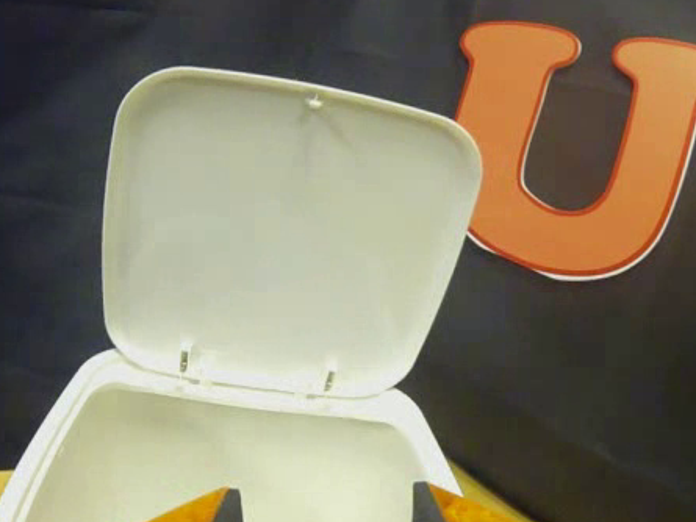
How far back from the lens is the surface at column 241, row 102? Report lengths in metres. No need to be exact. Estimated at 0.23 m.
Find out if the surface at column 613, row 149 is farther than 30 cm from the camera yes
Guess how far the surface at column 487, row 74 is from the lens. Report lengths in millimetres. That's 550 mm.
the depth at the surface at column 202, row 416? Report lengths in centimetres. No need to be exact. Maybe 27 cm.
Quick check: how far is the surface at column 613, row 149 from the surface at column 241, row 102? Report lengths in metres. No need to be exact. I get 0.37 m.
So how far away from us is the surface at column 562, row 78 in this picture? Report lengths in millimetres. It's roughly 470 mm from the lens.
